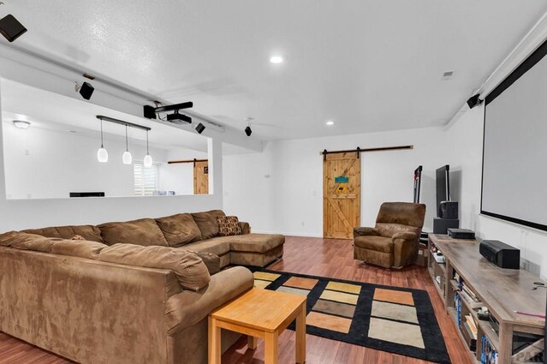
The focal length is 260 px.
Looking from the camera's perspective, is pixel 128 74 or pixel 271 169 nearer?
pixel 128 74

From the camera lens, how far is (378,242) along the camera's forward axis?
417 centimetres

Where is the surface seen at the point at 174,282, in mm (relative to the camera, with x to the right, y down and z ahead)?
(-585, 589, 1550)

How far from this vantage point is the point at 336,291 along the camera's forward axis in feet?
10.7

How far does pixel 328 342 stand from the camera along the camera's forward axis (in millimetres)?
2234

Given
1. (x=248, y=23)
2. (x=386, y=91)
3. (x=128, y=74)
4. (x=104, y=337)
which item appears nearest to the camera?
(x=104, y=337)

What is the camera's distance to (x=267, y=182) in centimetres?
752

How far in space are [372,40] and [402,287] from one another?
295 cm

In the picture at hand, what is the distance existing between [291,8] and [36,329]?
310 centimetres

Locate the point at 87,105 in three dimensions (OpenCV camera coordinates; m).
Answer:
(-2.40, -0.98, 3.39)

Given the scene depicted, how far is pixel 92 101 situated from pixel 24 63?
2.28 feet

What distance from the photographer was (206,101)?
3.99 metres

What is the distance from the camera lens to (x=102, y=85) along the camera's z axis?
326 cm

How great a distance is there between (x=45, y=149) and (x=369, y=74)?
20.1 ft

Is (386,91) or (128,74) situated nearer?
(128,74)

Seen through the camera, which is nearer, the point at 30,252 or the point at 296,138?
the point at 30,252

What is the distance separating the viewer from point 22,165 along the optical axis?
498 cm

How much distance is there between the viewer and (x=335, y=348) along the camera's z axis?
7.06 ft

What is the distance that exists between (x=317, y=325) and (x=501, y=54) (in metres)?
3.17

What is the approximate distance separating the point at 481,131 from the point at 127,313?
14.3 ft

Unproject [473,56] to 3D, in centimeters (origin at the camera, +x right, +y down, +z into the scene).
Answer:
(199, -124, 261)

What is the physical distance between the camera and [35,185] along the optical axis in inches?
202

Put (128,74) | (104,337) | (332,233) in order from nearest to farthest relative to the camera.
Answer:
(104,337) < (128,74) < (332,233)
